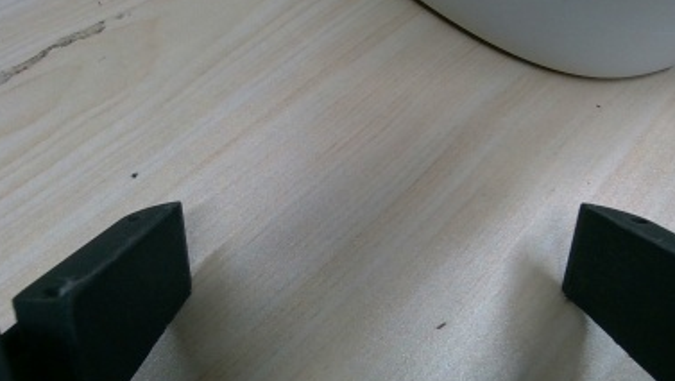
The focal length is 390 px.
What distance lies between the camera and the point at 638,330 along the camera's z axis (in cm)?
6.8

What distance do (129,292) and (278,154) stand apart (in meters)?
0.059

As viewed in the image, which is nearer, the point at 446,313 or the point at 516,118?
the point at 446,313

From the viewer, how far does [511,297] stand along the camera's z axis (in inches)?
3.76

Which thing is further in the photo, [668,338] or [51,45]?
[51,45]

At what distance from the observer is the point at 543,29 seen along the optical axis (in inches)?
4.54

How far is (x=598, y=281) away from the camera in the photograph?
3.01 inches

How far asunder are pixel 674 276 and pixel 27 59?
18.5cm

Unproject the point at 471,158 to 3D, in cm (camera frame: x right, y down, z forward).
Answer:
(4.0, -0.9, 11.4)

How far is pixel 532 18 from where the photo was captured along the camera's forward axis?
0.114 metres

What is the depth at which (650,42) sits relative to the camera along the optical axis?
0.360ft

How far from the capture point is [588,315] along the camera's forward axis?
0.093 meters

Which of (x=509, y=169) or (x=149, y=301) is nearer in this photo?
(x=149, y=301)

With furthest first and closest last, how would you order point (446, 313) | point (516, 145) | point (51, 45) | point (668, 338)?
point (51, 45), point (516, 145), point (446, 313), point (668, 338)

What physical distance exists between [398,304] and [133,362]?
2.27 inches

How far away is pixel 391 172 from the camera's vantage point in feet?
0.367

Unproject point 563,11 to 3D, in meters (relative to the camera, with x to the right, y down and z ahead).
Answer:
(0.063, -0.050, 0.108)

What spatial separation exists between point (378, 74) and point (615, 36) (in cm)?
6.9

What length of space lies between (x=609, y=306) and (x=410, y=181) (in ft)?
0.179

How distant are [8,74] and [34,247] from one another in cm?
6.7

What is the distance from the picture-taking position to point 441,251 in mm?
101

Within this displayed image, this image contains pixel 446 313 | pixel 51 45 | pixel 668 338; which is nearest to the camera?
pixel 668 338

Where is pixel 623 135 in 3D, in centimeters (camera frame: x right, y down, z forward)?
(8.8, -1.7, 11.7)
